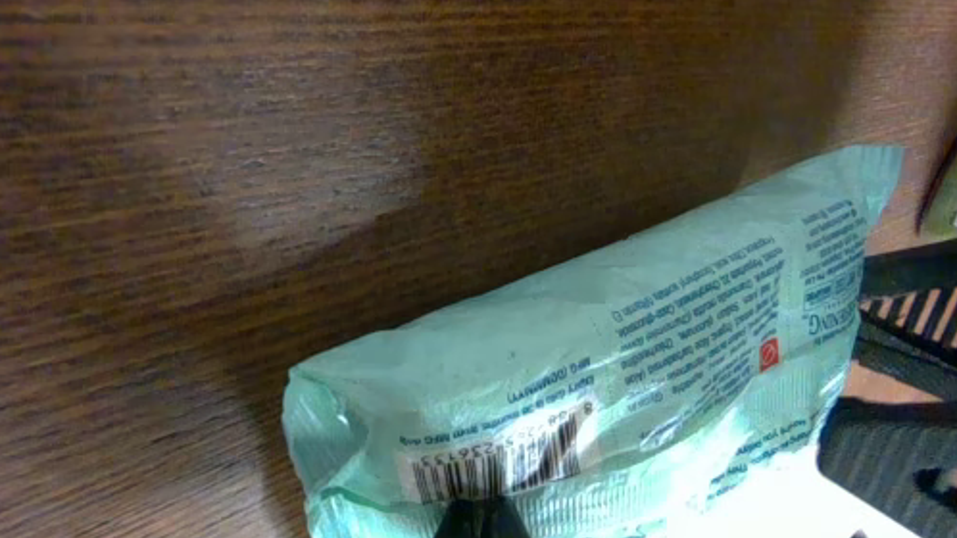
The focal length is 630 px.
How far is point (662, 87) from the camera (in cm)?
10.7
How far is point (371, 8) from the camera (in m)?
0.069
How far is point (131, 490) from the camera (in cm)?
7.6
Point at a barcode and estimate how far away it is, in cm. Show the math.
Pixel: (479, 471)
Edge pixels: (412, 491), (576, 442)
Size in the image = √((576 − 412)² + (491 − 442)²) = 171 px
Real size ≈ 2.4 cm
Distance = focal length × real size ÷ size in the image = 630 × 2.4 ÷ 171 = 8.8 cm
